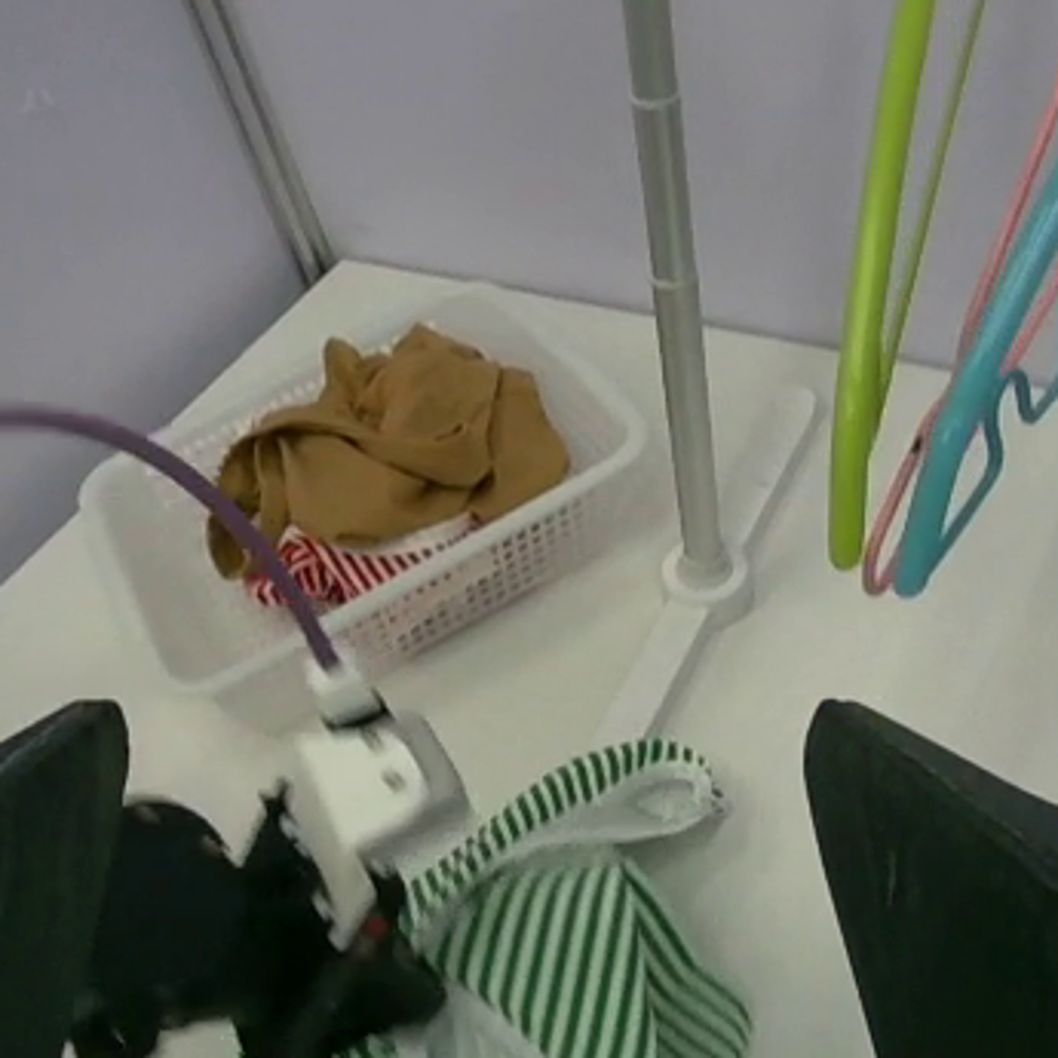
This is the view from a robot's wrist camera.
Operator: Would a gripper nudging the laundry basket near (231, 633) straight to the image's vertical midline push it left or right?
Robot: Right.
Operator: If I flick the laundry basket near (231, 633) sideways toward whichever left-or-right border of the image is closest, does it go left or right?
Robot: Left.
